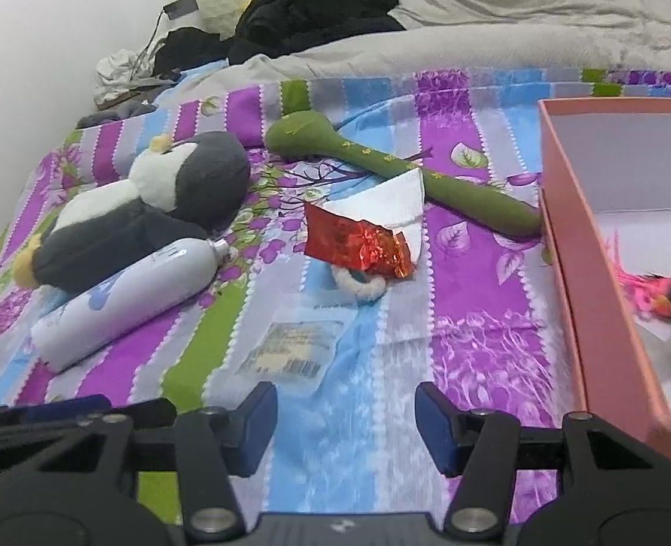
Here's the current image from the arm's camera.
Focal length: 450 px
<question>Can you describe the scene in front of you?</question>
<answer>I see a bed covered with a colourful striped, flower-patterned sheet, with a number of items lying on it. There is a grey and white plush toy, a white bottle, a long green plush object, a shiny red wrapper and a clear plastic packet, with an open box on the right. My black gripper is at the bottom of the view, and dark and light fabrics are piled at the back.</answer>
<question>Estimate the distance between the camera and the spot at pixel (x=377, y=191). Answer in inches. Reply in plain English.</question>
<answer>The depth at the spot at pixel (x=377, y=191) is 18.1 inches.</answer>
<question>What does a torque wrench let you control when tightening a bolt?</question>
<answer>The amount of turning force applied</answer>
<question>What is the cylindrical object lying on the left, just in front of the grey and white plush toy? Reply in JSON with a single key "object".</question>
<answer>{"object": "white bottle"}</answer>
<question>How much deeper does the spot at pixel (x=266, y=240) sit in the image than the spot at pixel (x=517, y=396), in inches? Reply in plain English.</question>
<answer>The extra depth of the spot at pixel (x=266, y=240) over the spot at pixel (x=517, y=396) is 8.7 inches.</answer>
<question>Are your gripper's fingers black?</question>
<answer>Yes, the gripper's fingers are black.</answer>
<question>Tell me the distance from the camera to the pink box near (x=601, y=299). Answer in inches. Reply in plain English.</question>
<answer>The pink box near (x=601, y=299) has a depth from the camera of 7.0 inches.</answer>
